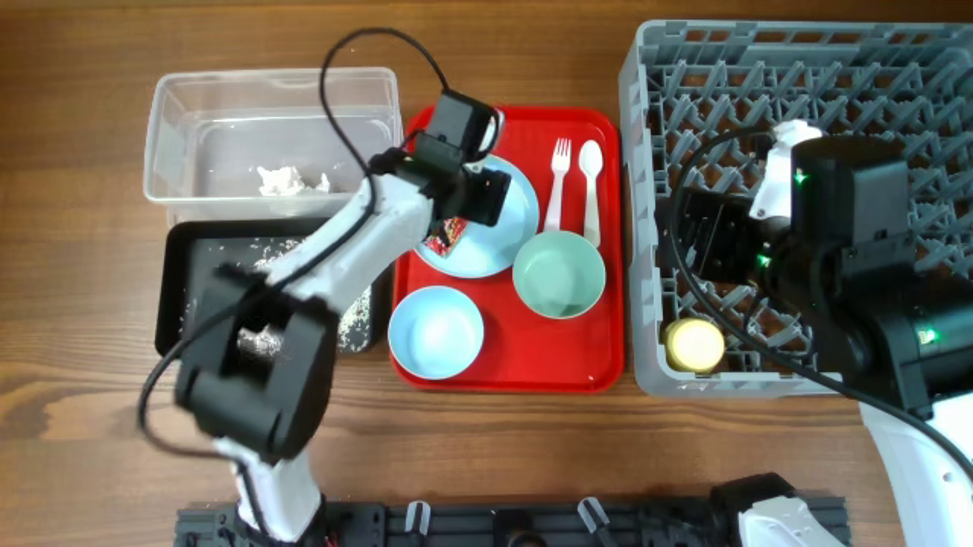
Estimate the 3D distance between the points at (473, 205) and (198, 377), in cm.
40.6
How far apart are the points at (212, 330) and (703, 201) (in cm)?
37.9
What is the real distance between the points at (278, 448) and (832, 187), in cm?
40.1
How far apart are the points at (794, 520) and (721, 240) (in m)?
0.289
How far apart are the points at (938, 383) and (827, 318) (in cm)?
6.5
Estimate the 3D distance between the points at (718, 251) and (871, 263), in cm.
13.0
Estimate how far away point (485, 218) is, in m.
0.813
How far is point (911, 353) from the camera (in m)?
0.382
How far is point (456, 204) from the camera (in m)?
0.677
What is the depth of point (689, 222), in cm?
55.3
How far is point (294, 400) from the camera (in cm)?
46.9
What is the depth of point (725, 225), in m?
0.538
